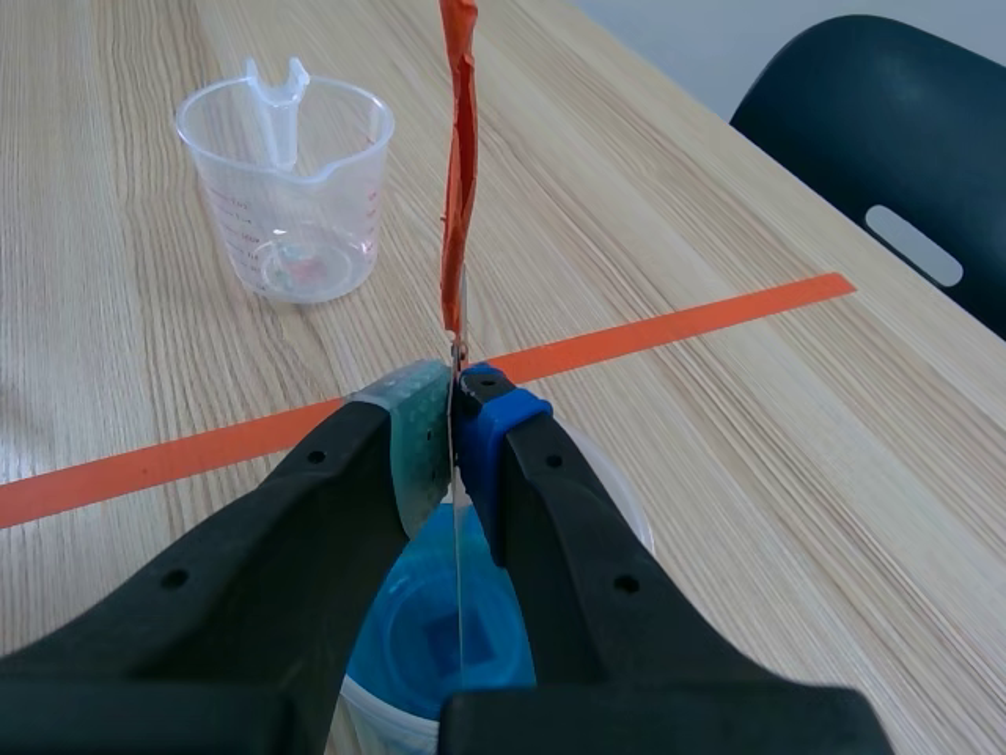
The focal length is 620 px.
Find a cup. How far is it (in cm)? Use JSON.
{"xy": [291, 180], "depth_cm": 25.5}
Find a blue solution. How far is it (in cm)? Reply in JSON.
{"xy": [426, 629], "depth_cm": 21.9}
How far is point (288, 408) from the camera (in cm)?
28.3
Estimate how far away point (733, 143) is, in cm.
51.4
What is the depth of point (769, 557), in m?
0.266
